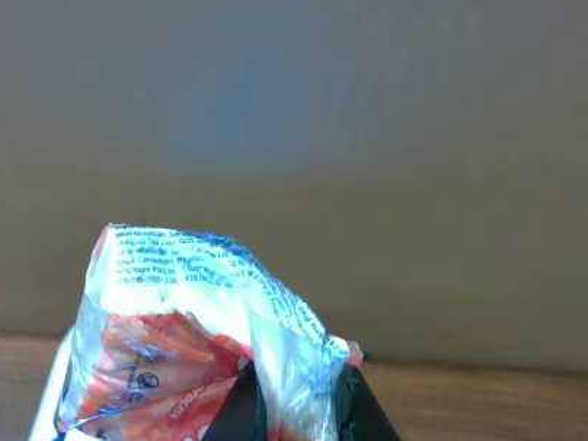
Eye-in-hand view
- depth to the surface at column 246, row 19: 16.0 centimetres.
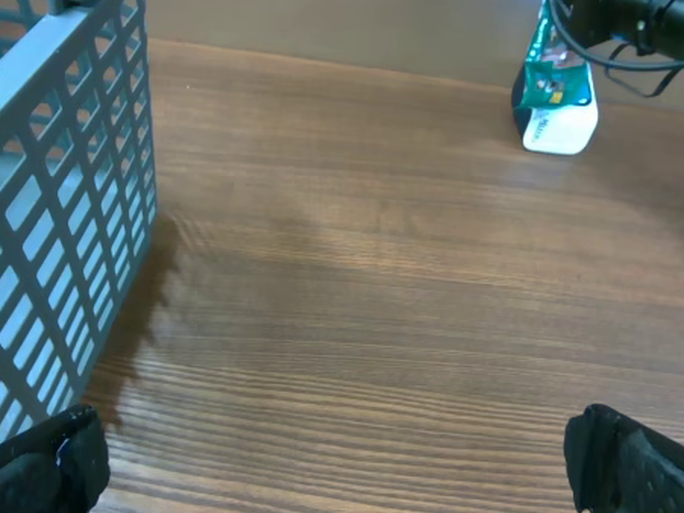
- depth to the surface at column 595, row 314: 49.1 centimetres.
